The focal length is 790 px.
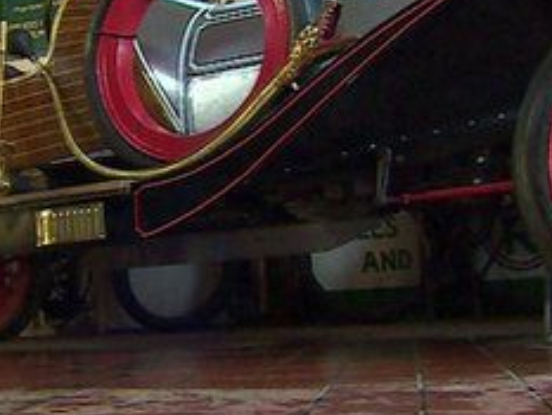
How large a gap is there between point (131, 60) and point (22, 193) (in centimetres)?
66

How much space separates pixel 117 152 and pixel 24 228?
41 centimetres

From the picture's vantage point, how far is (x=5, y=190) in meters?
2.64

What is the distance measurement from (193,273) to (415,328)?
4.98 ft

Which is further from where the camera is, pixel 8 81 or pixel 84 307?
pixel 84 307

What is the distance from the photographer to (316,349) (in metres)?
2.62

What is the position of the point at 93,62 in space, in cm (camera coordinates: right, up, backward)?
(-58, 46, -243)

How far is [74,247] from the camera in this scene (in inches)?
97.9

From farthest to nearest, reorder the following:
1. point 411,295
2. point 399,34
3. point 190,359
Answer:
point 411,295 → point 190,359 → point 399,34

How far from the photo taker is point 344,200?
2651 millimetres

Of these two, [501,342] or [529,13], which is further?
[501,342]

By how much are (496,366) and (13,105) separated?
1814 mm

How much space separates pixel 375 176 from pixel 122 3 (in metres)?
0.96

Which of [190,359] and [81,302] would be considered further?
[81,302]

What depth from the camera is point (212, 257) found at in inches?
113

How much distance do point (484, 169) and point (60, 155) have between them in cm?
145

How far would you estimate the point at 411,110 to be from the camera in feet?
7.07

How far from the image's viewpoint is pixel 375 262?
4529mm

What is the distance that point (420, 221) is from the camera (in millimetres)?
3995

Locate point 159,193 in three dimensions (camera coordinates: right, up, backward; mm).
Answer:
(-348, 44, -2318)

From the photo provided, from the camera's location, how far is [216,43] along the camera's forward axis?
2.91m

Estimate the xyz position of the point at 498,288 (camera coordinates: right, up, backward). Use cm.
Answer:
(118, -42, -447)

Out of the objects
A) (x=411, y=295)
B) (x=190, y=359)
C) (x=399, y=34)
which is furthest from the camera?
(x=411, y=295)
